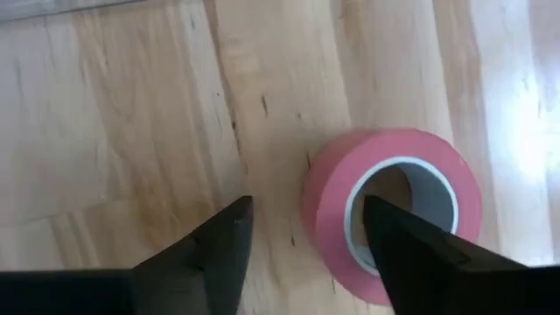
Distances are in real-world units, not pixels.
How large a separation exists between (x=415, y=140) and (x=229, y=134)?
62 mm

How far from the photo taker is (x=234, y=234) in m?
0.079

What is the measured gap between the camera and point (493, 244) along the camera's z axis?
12.5cm

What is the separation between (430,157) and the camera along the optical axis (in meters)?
0.091

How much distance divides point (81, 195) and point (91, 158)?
13 mm

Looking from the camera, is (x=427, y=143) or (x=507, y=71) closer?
(x=427, y=143)

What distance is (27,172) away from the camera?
93mm

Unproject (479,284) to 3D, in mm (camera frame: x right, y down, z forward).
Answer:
(36, 23, 52)

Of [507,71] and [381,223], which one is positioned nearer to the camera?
[381,223]

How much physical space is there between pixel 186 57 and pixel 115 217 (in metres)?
0.061

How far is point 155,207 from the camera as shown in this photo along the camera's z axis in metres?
0.100

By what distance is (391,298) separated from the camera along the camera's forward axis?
0.281 ft

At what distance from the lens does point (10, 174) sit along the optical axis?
9.3 cm

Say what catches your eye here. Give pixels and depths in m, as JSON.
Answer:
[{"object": "pink tape roll", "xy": [331, 206], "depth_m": 0.088}]

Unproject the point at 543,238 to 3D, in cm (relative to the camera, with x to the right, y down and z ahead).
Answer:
(12.0, 3.6, 12.9)

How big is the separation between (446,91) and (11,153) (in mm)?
159

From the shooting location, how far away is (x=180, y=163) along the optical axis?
10.1 centimetres
